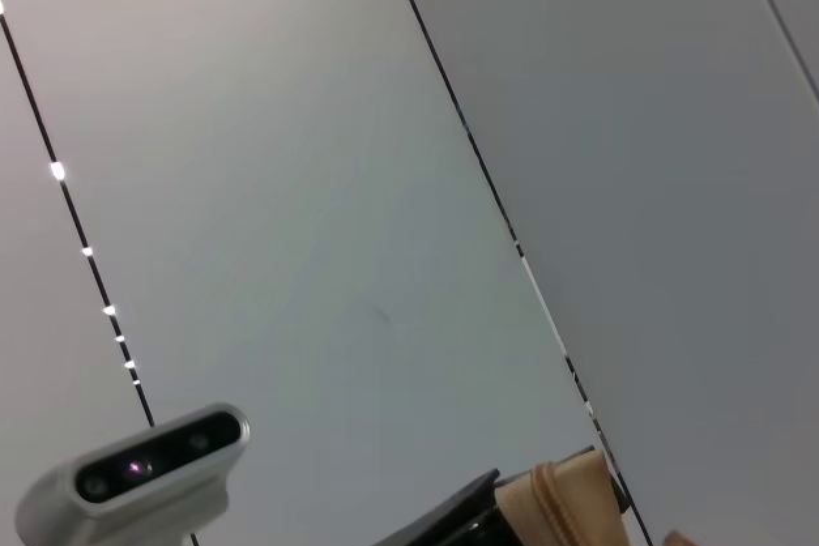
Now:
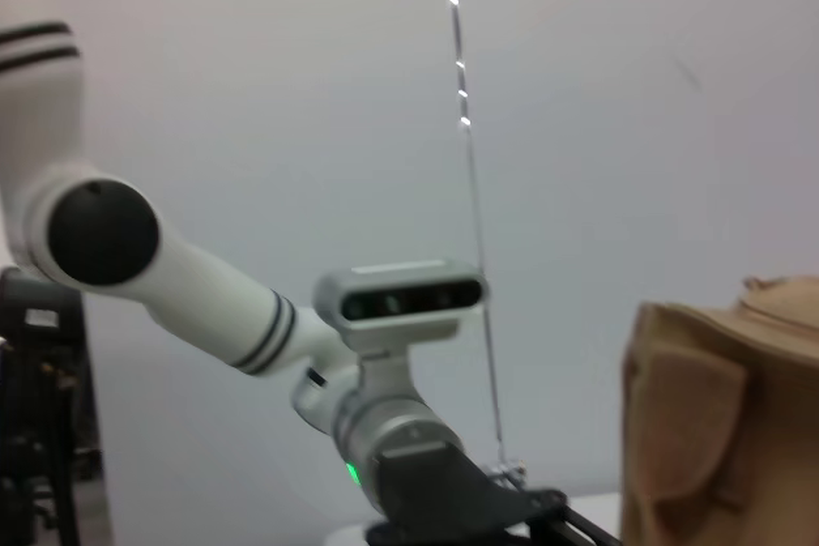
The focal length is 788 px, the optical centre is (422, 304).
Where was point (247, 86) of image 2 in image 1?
out of view
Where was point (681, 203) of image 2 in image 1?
[406, 439]
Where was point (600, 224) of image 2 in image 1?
[328, 485]
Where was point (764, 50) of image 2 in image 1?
[442, 270]
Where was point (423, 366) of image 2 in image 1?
out of view
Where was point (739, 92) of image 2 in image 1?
[430, 315]
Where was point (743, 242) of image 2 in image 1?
[479, 462]
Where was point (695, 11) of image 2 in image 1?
[365, 248]
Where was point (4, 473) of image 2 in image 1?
out of view
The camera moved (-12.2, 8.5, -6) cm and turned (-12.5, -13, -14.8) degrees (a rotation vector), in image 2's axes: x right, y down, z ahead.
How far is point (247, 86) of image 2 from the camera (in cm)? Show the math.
In image 1: out of view, so can't triangulate
Depth ~ 82.4 cm
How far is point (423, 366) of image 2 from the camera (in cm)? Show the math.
In image 1: out of view, so can't triangulate
Depth ~ 84.9 cm
